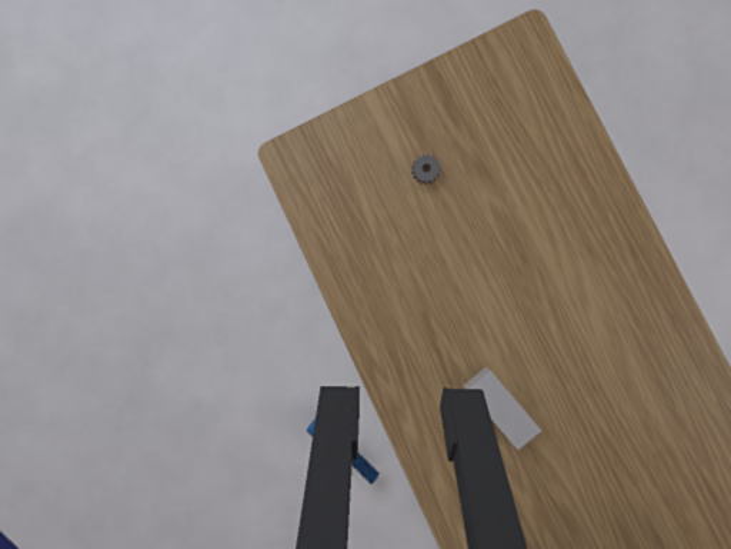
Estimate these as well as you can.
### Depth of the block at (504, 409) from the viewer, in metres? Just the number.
0.297

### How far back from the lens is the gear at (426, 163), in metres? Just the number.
0.313

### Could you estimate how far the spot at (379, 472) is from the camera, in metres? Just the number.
0.306

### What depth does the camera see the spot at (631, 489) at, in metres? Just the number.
0.302

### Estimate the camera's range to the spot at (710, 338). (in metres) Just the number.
0.302

